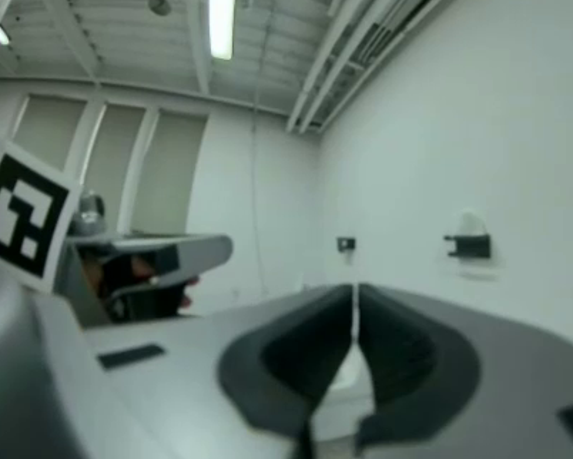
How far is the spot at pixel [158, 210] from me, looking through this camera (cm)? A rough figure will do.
Close to 268cm.

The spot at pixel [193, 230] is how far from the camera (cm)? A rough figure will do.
It's about 262cm away.

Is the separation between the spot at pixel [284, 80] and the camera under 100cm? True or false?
false

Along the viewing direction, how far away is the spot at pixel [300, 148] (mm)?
That's 2852mm.

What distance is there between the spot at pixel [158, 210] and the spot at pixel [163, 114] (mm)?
Around 1294mm, point to point.

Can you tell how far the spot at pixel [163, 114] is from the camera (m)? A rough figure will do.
The depth is 2.68m.

